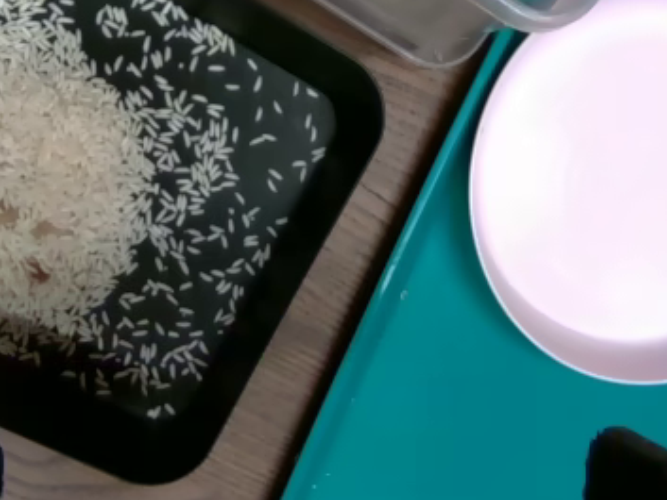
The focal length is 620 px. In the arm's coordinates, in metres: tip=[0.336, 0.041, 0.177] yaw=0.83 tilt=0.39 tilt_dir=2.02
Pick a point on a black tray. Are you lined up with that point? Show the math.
Black tray: at (342, 176)
Spot straight below the gripper: (232, 269)
Gap right in the image ≈ 0.046 m
Gap up in the image ≈ 0.042 m
Image right, in the arm's axes = (cos(yaw), sin(yaw)) = (cos(0.83), sin(0.83)) = (0.675, 0.738)
Image up, in the arm's axes = (-sin(yaw), cos(yaw)) = (-0.738, 0.675)
Move = gap right × image right + gap up × image up = 0.046 × (0.675, 0.738) + 0.042 × (-0.738, 0.675) = (0.000, 0.062) m
Target = tip + move = (0.336, 0.041) + (0.000, 0.062) = (0.336, 0.103) m
Distance to move = √(0.000² + 0.062²) = 0.062 m
Lined up (within 0.02 m)? 0.062 ≥ 0.02, so no
